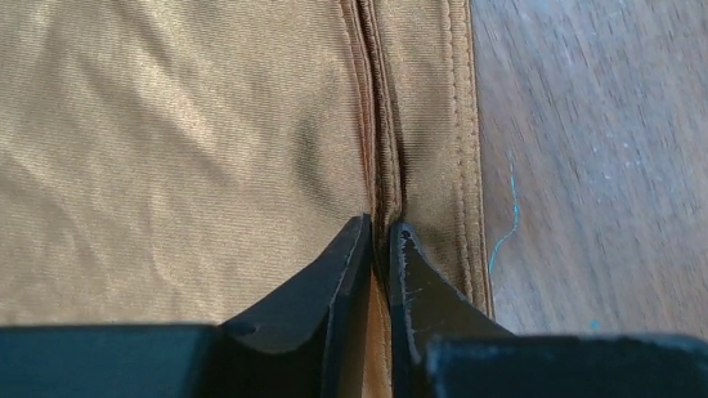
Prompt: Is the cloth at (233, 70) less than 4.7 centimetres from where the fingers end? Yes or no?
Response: no

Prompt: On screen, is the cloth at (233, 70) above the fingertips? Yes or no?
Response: yes

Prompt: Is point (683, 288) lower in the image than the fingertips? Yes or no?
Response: yes

